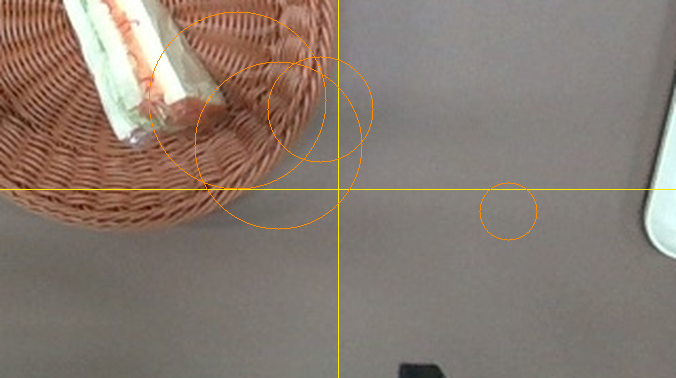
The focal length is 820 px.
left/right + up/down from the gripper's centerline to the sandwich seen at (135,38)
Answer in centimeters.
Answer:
3.9 cm to the left and 4.3 cm up
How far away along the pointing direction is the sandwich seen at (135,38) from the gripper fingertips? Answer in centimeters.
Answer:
around 34.0 cm
